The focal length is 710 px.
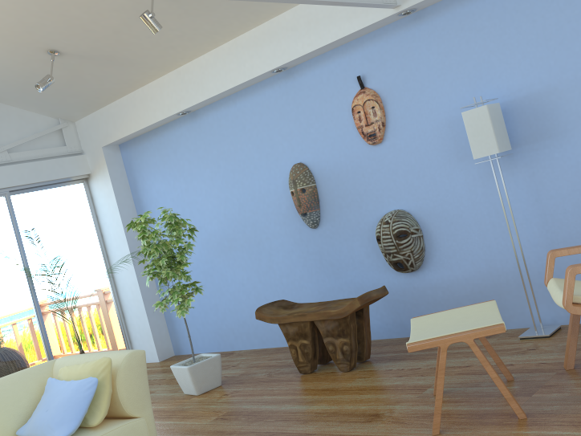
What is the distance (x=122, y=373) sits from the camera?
367cm

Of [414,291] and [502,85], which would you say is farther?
[414,291]

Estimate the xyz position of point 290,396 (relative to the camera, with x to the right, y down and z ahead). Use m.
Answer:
(0.00, 1.13, 4.54)

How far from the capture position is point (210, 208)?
21.2 feet

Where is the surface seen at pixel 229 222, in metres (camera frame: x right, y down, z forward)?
(-0.55, 0.04, 6.32)

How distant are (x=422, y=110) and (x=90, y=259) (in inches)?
155

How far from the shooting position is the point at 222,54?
570cm

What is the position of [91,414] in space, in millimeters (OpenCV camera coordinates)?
(-995, 981, 3573)

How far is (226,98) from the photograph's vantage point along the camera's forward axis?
6.05 meters

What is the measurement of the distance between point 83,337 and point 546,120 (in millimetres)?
4812

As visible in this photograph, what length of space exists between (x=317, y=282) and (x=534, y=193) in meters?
1.98

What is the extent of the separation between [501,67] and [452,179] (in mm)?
809

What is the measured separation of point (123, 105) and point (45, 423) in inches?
148

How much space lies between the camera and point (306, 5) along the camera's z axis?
507 centimetres

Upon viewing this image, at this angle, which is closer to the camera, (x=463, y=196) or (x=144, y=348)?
(x=463, y=196)

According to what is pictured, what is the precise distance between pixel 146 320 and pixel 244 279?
1.35 m

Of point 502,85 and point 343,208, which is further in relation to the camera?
point 343,208

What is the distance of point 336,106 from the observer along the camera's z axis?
531 centimetres

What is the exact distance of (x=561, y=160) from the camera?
4.29 m

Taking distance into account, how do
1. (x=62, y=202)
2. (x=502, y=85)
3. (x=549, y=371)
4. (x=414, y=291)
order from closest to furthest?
(x=549, y=371), (x=502, y=85), (x=414, y=291), (x=62, y=202)

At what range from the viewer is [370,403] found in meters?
3.95

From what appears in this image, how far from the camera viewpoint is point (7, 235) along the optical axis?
6570mm

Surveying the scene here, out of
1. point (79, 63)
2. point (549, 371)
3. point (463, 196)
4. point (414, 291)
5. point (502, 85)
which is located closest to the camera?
point (549, 371)
